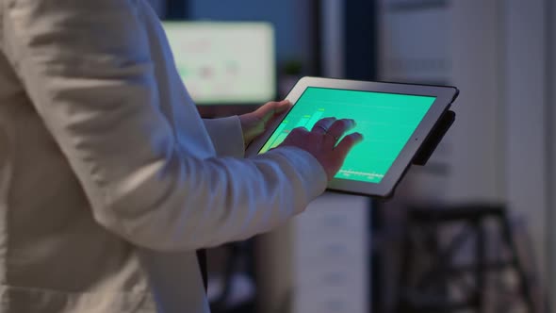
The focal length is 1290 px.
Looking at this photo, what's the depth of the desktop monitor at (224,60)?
The desktop monitor at (224,60) sits about 477 cm away.
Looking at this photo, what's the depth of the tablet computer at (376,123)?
The tablet computer at (376,123) sits about 186 cm away.
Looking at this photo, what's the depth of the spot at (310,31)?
The spot at (310,31) sits about 545 cm away.
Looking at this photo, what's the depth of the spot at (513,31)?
The spot at (513,31) sits about 443 cm away.
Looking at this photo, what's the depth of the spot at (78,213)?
The spot at (78,213) sits about 167 cm away.
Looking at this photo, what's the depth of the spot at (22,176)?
The spot at (22,176) sits about 165 cm away.
